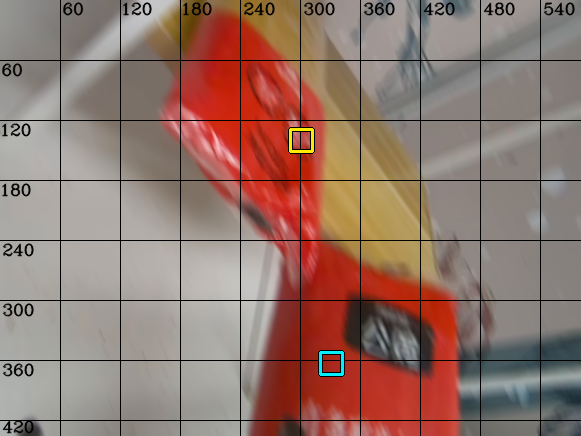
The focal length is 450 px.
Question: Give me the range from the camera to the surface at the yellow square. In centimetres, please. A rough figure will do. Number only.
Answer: 20

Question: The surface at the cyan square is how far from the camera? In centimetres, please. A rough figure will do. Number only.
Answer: 20

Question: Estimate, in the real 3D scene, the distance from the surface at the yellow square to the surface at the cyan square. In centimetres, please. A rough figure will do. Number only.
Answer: 9

